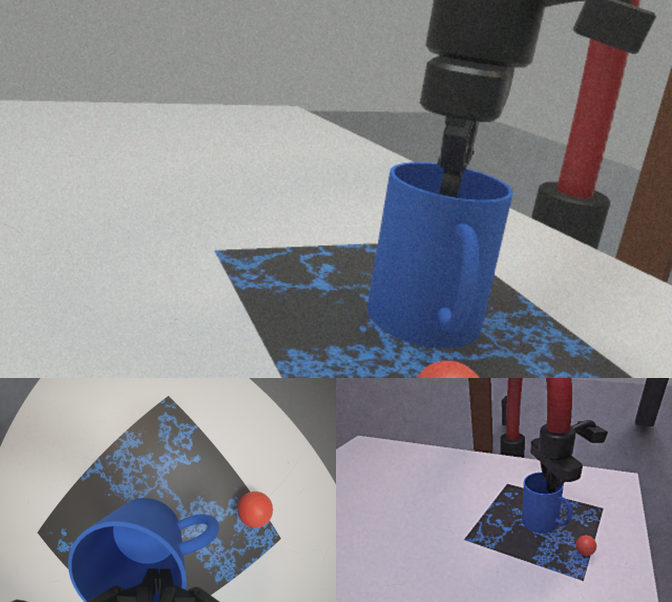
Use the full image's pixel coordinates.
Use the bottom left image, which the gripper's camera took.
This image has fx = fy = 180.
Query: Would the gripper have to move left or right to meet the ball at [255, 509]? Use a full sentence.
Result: To center on the ball at [255, 509], the arm must translate right.
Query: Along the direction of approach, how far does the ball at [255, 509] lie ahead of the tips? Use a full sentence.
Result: The fingertips would come level with the ball at [255, 509] after a forward move of 6.3 centimetres.
